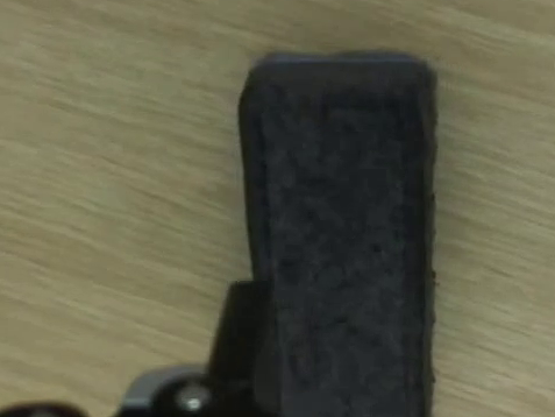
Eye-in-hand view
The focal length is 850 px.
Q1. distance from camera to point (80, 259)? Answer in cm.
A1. 28

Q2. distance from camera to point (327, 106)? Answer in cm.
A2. 22

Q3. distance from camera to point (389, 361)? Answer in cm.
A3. 25

